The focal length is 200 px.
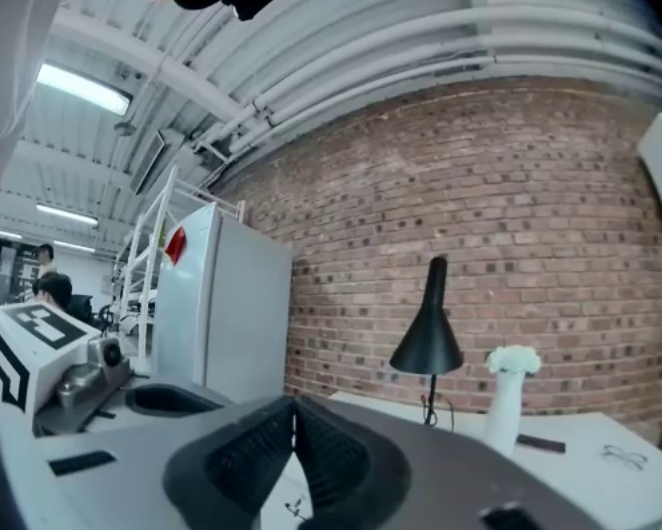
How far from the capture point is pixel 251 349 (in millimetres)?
802

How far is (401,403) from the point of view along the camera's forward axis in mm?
759

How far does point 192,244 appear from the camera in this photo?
711 millimetres

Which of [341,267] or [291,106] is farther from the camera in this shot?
[291,106]

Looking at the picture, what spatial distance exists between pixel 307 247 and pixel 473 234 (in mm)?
856

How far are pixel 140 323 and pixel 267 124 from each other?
5.350 ft

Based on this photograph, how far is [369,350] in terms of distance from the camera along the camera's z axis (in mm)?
895

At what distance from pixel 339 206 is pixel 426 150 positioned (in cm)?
57.6

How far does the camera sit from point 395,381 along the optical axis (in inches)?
31.62

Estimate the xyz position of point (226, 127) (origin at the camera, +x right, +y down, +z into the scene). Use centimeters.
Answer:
(-79.1, -114.2, 135.5)

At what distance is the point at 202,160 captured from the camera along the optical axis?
1746 millimetres

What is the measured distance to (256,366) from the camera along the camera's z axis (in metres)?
0.82

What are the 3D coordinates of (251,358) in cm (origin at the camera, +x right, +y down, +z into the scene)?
(-34.8, 41.8, 79.4)

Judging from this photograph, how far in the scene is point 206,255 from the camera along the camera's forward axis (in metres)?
0.65

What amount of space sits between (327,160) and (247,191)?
0.82 m

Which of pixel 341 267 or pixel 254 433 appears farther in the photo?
pixel 341 267

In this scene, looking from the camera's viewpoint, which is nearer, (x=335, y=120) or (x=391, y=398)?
(x=391, y=398)
